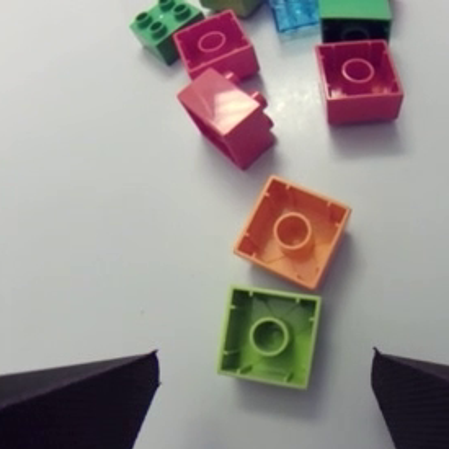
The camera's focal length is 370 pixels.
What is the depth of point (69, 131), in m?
0.182
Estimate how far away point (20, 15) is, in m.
0.227
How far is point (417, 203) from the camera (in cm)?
14.2
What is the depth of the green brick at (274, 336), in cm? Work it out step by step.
Actual size ~ 3.2 cm
Edge pixels: (223, 329), (314, 343)
Size in the image = sqrt((314 - 223)**2 + (343 - 329)**2) = 92 px
Depth = focal length * actual size / size in the image = 370 * 3.2 / 92 = 12.9 cm
